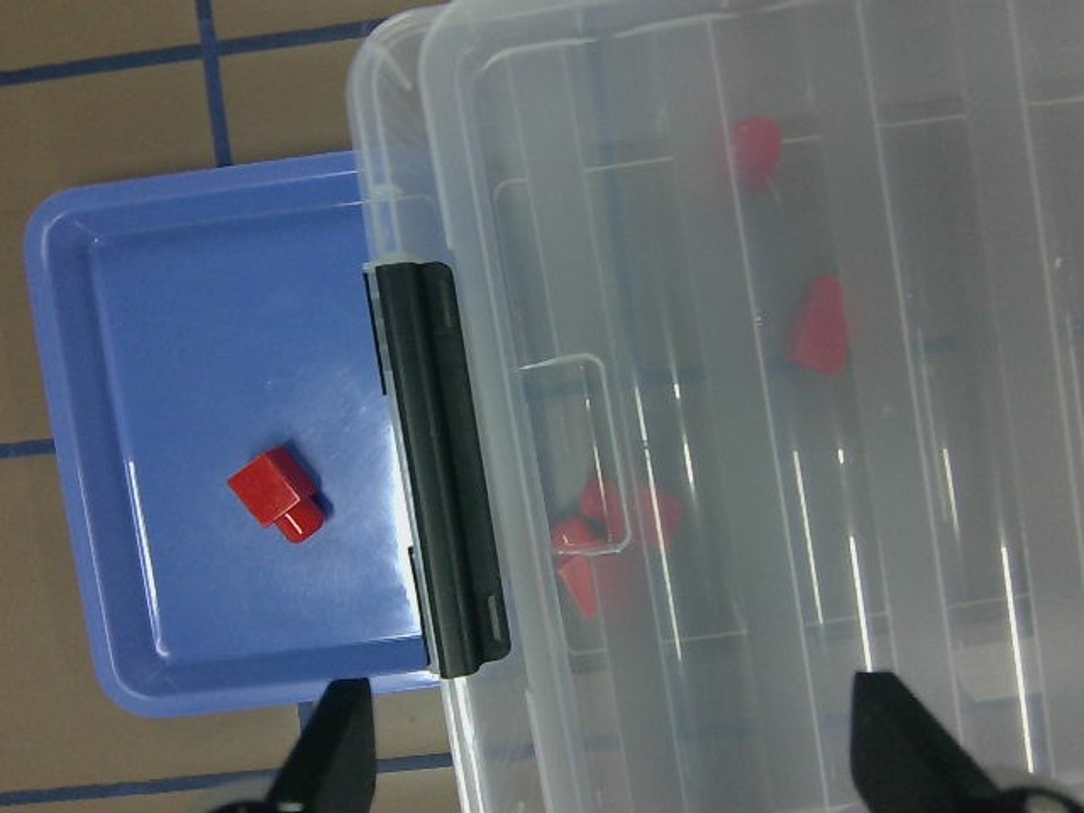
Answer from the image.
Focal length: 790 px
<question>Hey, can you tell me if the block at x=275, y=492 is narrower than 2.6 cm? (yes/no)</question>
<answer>No.</answer>
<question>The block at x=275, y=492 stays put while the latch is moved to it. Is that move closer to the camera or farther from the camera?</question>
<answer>Farther.</answer>
